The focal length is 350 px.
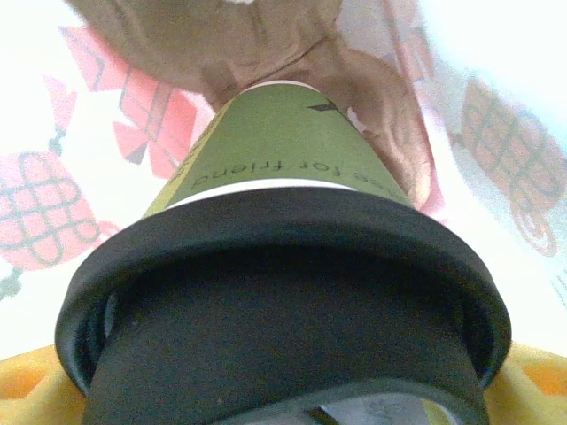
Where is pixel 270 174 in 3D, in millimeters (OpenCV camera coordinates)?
(-3, -8, 70)

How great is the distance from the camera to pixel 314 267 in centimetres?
5.8

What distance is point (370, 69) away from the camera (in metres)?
0.17

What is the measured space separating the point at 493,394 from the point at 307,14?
158mm

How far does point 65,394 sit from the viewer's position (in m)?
0.06

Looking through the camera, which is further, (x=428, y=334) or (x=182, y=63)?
(x=182, y=63)

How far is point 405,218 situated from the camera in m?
0.06

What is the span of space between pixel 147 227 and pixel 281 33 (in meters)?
0.14

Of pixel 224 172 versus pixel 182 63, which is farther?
pixel 182 63

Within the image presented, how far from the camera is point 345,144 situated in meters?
0.09

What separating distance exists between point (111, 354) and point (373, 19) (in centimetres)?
16.5

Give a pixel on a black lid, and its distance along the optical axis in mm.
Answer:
(283, 293), 55 mm

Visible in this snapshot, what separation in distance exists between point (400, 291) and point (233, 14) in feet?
0.49

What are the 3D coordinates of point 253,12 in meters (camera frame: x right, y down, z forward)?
(-0.014, -0.093, 0.157)

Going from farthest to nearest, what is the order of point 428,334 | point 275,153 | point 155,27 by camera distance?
point 155,27 → point 275,153 → point 428,334

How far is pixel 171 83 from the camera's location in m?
0.17

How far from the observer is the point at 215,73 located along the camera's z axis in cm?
17.2

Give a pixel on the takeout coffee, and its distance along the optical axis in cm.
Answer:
[288,146], 8.4 cm

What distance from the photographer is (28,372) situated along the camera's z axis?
0.07m
